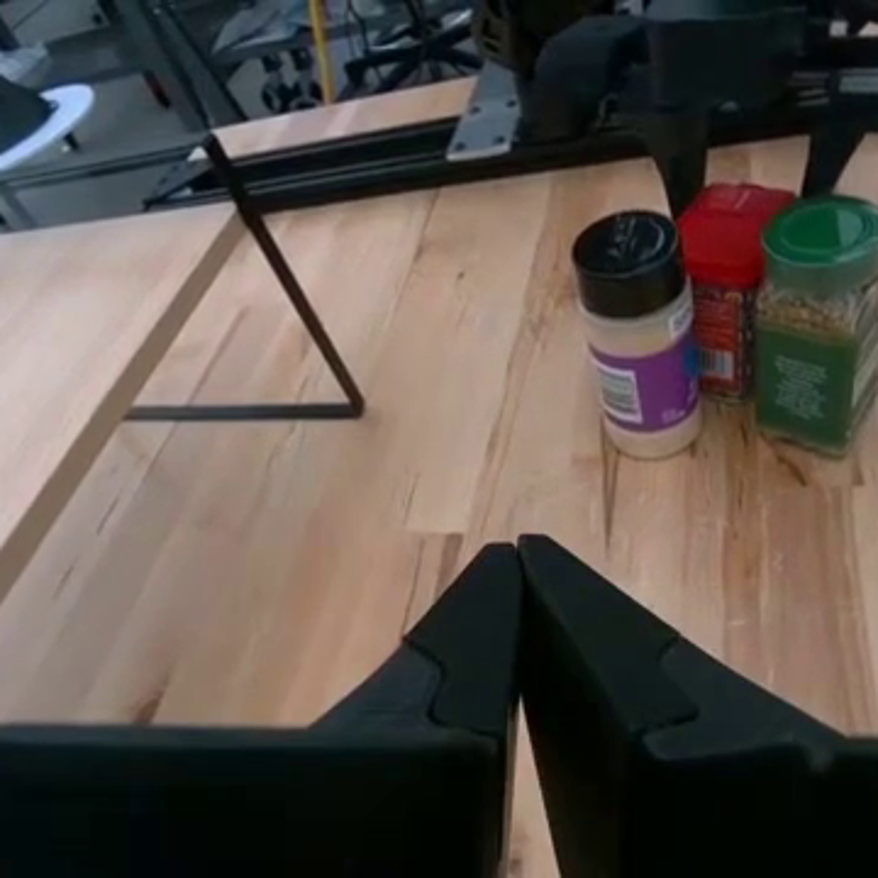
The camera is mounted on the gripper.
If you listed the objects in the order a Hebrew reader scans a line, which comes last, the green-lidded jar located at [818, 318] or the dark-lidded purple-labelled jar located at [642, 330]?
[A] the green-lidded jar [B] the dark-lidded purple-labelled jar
B
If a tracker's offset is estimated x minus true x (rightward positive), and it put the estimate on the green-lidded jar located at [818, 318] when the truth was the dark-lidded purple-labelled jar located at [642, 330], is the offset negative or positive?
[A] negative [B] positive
B
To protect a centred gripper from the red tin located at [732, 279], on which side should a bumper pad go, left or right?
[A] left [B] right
B
